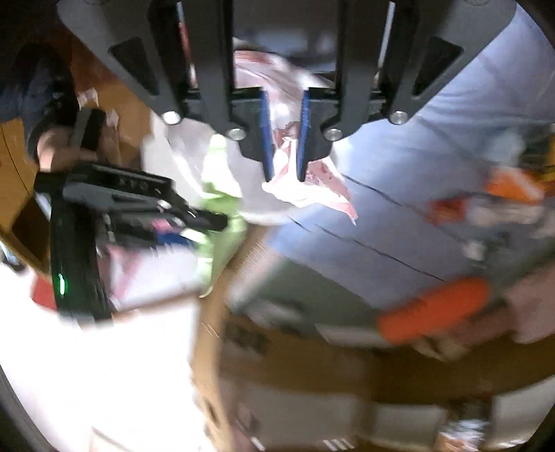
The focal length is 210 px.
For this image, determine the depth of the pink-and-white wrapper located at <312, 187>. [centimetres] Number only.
15

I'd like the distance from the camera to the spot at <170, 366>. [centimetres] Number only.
98

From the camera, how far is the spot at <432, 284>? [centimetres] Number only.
56

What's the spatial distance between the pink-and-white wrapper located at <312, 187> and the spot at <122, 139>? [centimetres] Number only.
103

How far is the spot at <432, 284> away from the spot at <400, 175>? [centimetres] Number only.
45

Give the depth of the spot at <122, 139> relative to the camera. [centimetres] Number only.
71

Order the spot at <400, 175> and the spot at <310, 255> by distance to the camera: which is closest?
spot at <400, 175>

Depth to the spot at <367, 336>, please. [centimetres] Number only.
114

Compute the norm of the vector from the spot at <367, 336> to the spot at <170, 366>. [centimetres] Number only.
125

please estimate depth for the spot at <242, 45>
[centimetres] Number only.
21

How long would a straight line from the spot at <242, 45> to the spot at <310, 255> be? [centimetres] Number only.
51

